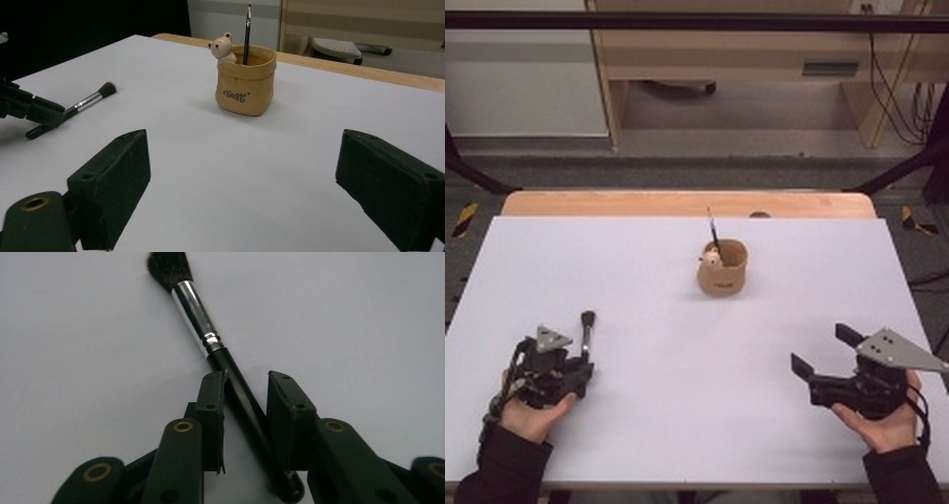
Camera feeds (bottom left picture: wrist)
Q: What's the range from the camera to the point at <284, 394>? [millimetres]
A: around 78 millimetres
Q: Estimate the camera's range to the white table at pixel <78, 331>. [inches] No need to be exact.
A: around 5 inches
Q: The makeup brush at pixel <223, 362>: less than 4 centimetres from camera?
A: no
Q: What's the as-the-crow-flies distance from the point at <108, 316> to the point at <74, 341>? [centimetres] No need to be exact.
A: around 2 centimetres
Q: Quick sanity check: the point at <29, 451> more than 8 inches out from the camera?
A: no
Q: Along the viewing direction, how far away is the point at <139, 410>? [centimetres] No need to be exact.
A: around 11 centimetres
